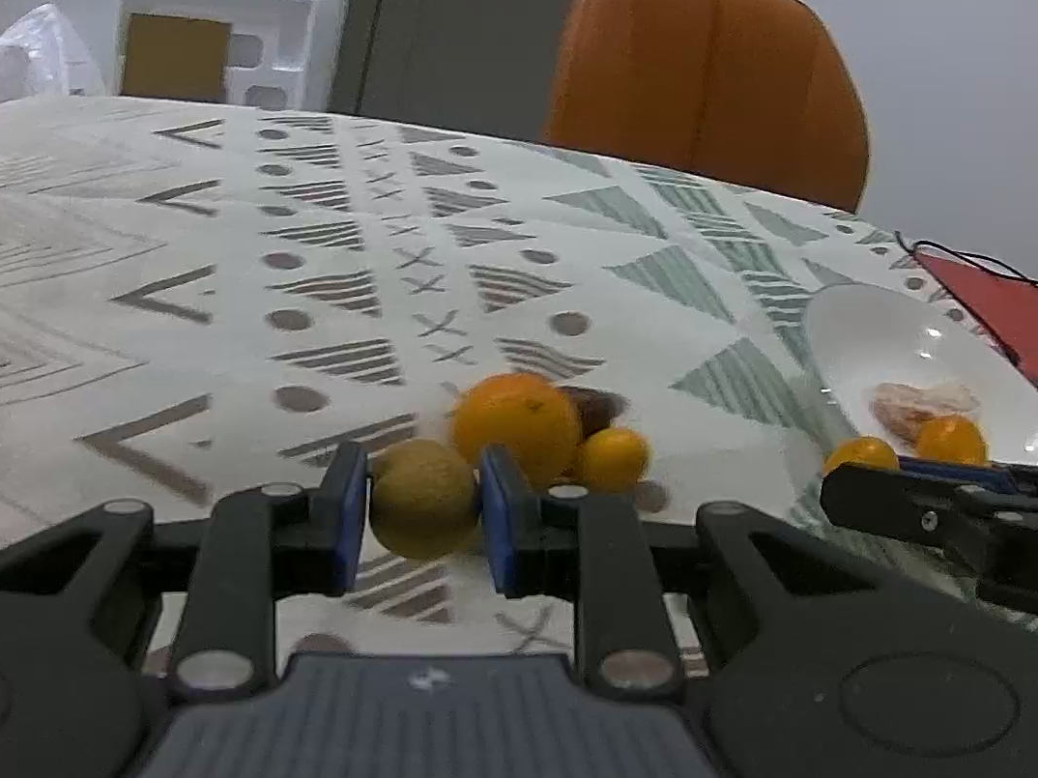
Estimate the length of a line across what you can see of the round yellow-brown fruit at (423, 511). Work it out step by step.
Physical span: about 2.4 cm
Edges: (423, 438), (423, 561)
Span in the image = 561 - 438 = 123 px
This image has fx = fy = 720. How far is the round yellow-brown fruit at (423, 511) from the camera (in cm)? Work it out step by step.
Distance from the camera = focal length * physical span / span in the image = 720 * 2.4 / 123 = 14.0 cm
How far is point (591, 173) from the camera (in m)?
0.494
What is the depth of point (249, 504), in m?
0.096
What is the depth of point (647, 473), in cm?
26.1
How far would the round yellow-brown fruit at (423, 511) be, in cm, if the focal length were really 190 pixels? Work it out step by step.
Distance from the camera = focal length * physical span / span in the image = 190 * 2.4 / 123 = 3.7 cm
